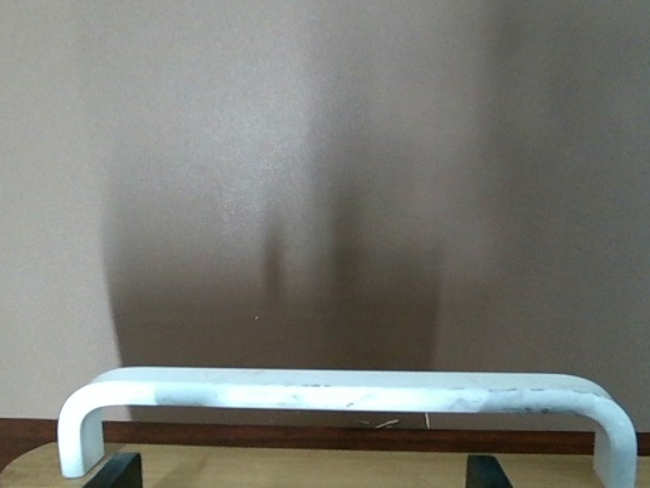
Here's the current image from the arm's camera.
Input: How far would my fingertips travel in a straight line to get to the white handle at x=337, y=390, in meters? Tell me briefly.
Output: From the end effector fingertips to the white handle at x=337, y=390 it is 0.029 m.
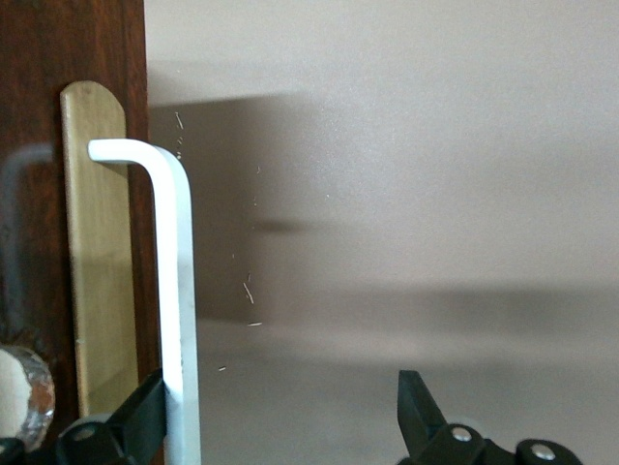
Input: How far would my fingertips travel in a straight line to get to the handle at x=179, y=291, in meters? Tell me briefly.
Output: From the end effector fingertips to the handle at x=179, y=291 it is 0.067 m.
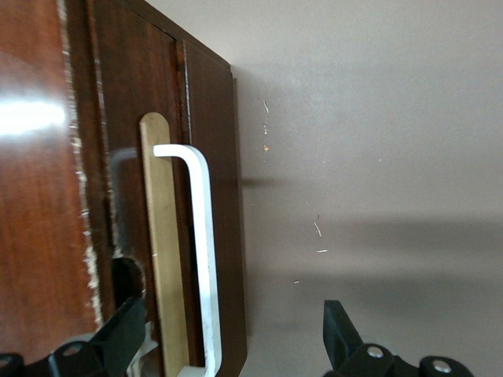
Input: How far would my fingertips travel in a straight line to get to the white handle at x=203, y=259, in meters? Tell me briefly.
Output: From the end effector fingertips to the white handle at x=203, y=259 it is 0.039 m.
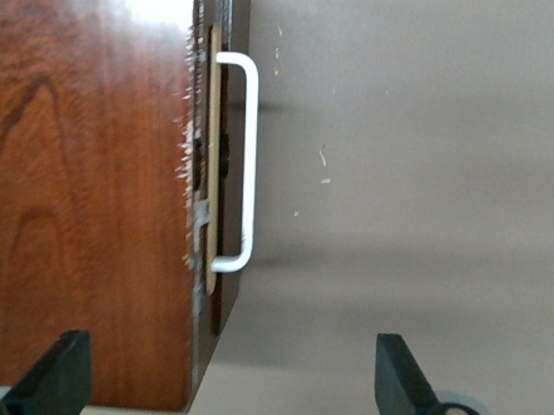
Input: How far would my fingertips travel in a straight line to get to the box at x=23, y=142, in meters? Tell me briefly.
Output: From the end effector fingertips to the box at x=23, y=142 it is 0.232 m.
